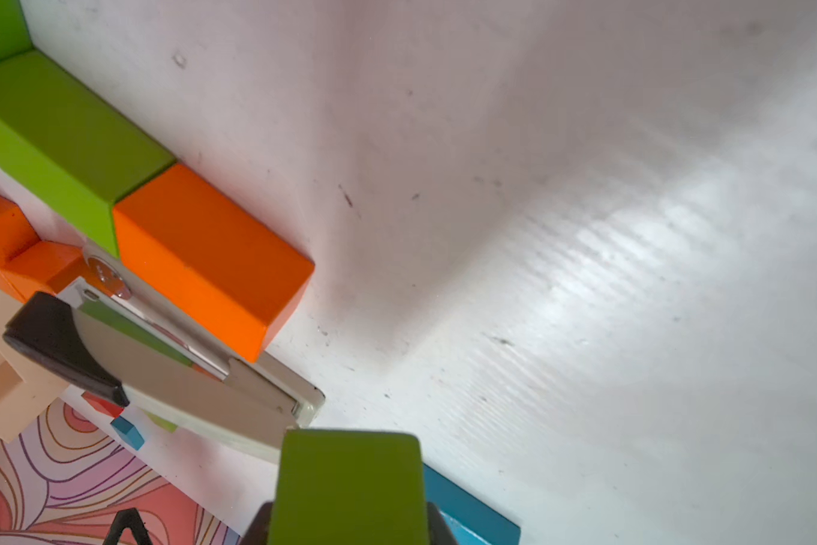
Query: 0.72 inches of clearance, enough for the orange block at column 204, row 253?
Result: no
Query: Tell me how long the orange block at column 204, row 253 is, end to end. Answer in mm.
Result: about 62 millimetres
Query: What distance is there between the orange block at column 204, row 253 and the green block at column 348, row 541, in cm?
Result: about 9.0 centimetres
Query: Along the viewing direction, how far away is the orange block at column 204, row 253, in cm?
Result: about 12.8 centimetres
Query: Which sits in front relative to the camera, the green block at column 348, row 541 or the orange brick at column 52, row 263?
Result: the green block
